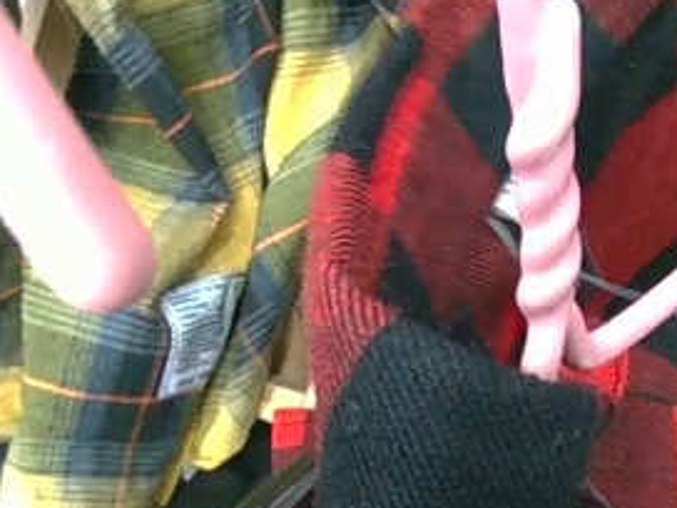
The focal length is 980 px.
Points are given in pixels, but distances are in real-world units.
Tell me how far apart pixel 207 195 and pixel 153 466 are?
0.115 m

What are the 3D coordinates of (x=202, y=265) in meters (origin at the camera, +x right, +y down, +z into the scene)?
(-0.054, 0.006, 0.413)

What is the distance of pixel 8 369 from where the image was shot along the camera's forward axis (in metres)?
0.402

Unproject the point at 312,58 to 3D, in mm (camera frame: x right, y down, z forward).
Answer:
(-10, -83, 437)

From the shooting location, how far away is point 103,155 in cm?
43.5

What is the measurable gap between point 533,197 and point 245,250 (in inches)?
12.49

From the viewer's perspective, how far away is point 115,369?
1.261 feet

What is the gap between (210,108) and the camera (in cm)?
43.5

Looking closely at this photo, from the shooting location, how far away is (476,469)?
104 millimetres

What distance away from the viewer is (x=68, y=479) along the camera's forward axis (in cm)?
39.5

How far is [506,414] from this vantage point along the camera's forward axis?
104 mm

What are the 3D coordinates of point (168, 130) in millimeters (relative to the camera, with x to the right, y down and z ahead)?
(-65, -47, 399)

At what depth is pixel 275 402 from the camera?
43.8 centimetres

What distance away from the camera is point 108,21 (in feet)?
1.260

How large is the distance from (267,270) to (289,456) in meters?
0.079

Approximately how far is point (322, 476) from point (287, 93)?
331 mm
